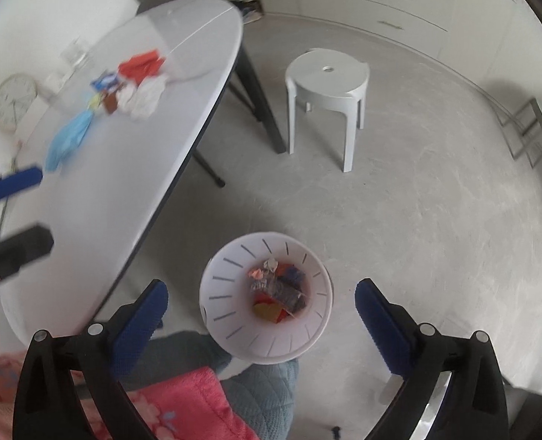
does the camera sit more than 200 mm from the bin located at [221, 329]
yes
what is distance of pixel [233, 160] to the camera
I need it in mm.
1098 mm
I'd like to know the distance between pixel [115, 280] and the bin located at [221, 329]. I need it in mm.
271 mm
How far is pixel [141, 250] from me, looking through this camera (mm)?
1056 mm
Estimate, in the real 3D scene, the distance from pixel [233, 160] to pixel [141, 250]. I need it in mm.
673 mm
